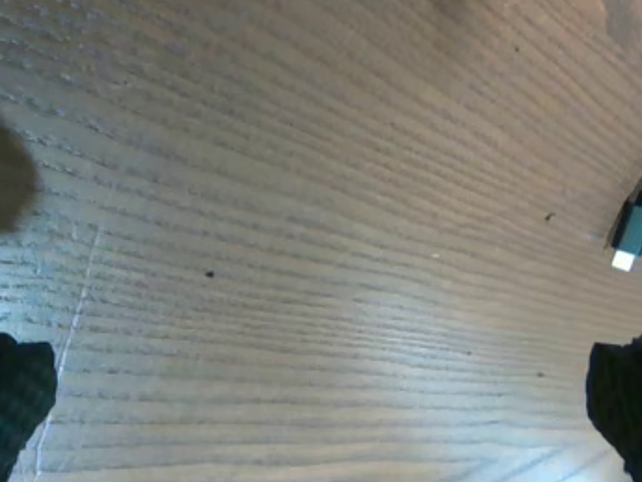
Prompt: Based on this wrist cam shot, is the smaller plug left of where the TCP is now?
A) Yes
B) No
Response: B)

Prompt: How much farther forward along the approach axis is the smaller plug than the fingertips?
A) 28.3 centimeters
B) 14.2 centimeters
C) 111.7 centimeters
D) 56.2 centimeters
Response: B)

